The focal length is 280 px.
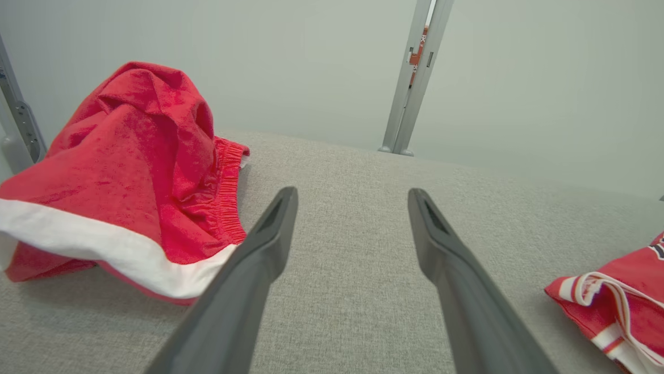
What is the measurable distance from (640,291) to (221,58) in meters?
0.790

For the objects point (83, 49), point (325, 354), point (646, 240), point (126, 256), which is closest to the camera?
point (126, 256)

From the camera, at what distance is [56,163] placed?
0.149m

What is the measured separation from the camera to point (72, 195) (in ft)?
0.473

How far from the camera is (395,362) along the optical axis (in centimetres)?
17.7

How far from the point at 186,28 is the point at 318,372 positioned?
737 millimetres

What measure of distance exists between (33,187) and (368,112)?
26.13 inches

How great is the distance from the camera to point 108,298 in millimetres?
189

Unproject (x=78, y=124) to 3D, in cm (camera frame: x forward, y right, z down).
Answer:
(18.2, -16.7, -4.1)

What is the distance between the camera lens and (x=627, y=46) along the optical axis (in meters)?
0.603

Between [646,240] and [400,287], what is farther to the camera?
[646,240]

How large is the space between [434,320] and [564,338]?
103 mm

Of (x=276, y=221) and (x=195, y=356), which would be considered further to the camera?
(x=276, y=221)

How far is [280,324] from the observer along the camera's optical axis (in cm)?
18.8

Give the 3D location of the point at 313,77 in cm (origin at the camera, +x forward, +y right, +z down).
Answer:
(67.9, -4.4, -27.0)

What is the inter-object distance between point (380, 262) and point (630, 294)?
0.189 metres

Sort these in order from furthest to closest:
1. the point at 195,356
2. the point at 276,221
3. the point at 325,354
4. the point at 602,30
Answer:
the point at 602,30 > the point at 325,354 > the point at 276,221 > the point at 195,356

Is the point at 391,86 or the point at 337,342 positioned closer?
the point at 337,342

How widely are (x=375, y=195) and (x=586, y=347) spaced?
0.727 feet

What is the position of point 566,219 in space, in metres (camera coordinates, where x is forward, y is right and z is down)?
(0.335, 0.299, 0.041)

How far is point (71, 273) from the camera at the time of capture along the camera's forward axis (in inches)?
7.88

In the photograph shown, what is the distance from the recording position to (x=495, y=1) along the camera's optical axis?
57.7 centimetres

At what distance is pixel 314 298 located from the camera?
0.676 ft
